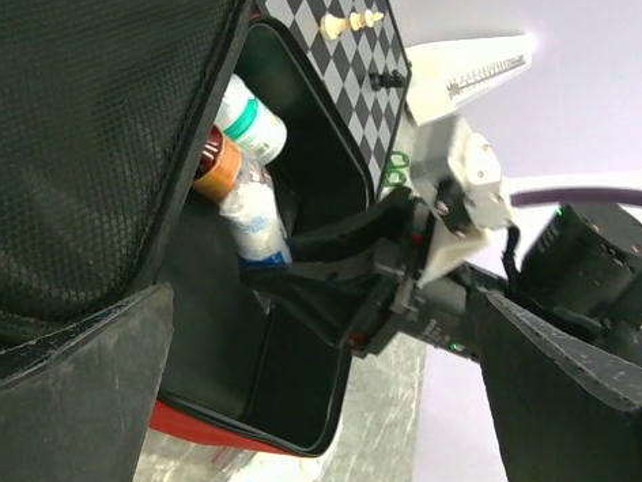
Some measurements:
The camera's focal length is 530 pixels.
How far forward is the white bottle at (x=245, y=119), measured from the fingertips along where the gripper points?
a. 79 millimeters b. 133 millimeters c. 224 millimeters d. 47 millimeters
c
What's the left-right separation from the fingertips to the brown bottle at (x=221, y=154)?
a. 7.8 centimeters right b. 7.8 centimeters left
b
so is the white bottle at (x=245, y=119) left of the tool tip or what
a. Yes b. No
a
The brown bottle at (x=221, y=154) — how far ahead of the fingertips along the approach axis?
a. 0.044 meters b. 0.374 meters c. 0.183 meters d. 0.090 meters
c
